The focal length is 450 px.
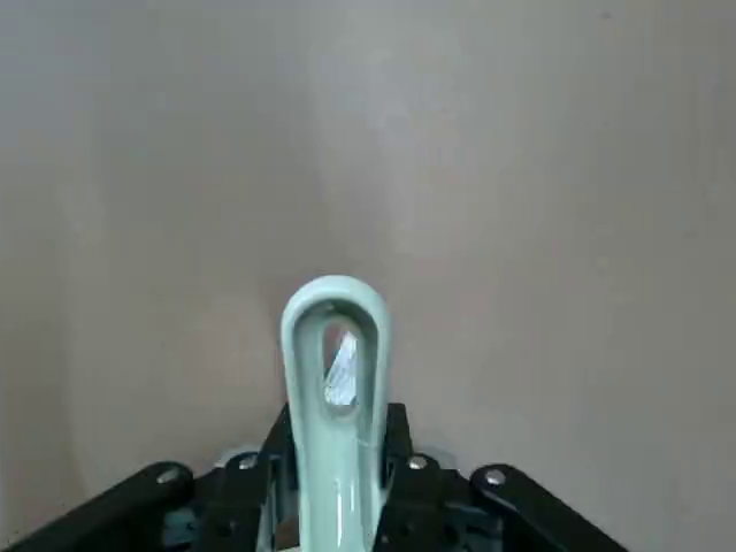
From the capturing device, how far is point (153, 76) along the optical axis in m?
0.22

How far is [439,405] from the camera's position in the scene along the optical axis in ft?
0.77

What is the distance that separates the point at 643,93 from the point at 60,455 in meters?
0.35

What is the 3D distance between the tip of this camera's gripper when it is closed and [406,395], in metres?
0.08

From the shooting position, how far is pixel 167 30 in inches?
8.50

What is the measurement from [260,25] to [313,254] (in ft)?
0.38

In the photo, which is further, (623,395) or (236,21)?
(623,395)

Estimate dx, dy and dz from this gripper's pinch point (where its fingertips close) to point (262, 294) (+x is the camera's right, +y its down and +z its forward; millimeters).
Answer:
(-46, -44, 70)

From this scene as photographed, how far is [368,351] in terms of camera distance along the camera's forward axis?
131mm

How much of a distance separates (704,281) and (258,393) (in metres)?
0.25

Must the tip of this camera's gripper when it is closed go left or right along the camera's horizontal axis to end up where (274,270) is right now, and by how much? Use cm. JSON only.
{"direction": "left", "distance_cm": 4.0}

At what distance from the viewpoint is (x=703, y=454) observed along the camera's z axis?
245 mm

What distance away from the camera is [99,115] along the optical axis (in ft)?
0.71

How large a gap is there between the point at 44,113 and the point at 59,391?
0.14m

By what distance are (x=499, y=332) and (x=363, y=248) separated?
8.4 centimetres

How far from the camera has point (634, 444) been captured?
0.794 ft

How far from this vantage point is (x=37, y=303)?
21.9 cm

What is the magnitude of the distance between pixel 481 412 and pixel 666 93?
0.20 meters

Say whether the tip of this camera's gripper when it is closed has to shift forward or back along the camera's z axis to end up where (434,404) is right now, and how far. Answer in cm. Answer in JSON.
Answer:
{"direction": "forward", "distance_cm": 7.8}

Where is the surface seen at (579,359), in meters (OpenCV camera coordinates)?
(0.112, 0.041, 0.238)

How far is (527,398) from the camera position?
0.24 meters

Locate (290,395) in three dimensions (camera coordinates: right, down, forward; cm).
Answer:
(-2.4, 3.4, 13.4)

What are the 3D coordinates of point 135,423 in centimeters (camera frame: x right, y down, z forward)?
(-11.9, 7.2, 22.5)
